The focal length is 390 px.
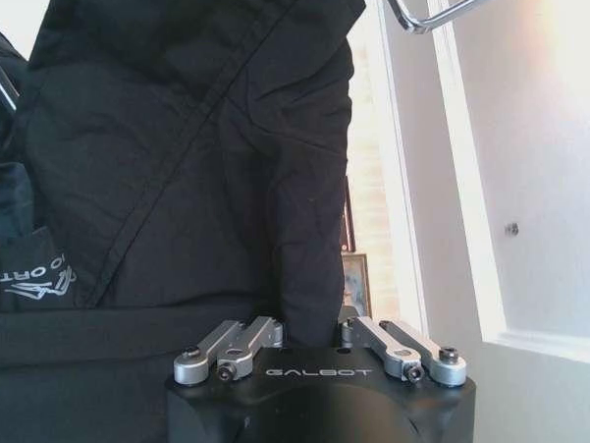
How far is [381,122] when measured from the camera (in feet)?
13.272

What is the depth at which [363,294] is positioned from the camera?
3674 mm

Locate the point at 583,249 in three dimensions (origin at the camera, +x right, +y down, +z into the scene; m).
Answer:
(1.462, 0.139, 1.958)

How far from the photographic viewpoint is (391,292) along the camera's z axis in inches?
145.78

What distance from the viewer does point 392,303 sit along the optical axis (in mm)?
3678

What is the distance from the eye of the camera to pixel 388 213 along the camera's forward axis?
12.648 ft

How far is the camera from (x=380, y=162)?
3.960 metres

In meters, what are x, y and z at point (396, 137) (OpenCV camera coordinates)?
(1.041, -0.871, 3.990)

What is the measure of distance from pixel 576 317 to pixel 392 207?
201.4cm

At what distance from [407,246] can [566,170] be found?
1.864m

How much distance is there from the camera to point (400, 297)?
3695mm

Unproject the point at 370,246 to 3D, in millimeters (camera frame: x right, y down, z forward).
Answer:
(738, 240, 3780)

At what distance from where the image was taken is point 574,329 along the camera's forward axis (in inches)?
80.73

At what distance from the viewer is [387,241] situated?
12.467 ft

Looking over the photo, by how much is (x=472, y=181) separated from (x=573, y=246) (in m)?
0.944
